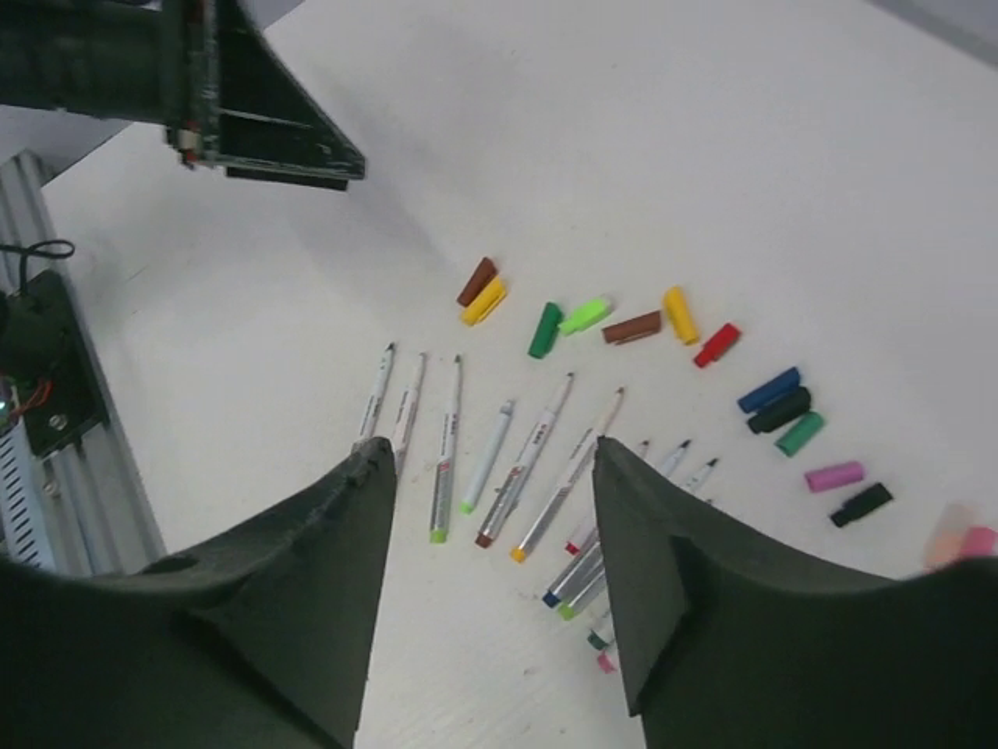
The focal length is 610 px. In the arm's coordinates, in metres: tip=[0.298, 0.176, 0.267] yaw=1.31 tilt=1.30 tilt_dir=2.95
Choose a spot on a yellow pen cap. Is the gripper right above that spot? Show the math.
Yellow pen cap: at (493, 292)
Where the gripper would land: (601, 563)
Offset right in the image ≈ -0.067 m
Offset up in the image ≈ 0.198 m
Image right, in the arm's axes = (cos(yaw), sin(yaw)) = (cos(1.31), sin(1.31)) = (0.258, 0.966)
Image up, in the arm's axes = (-sin(yaw), cos(yaw)) = (-0.966, 0.258)
Move = offset right · image right + offset up · image up = -0.067 · (0.258, 0.966) + 0.198 · (-0.966, 0.258) = (-0.209, -0.014) m
Target = tip + move = (0.298, 0.176) + (-0.209, -0.014) = (0.089, 0.162) m
Distance to move = √((-0.209)² + (-0.014)²) = 0.209 m
Lined up (within 0.02 m)? 0.209 ≥ 0.02, so no
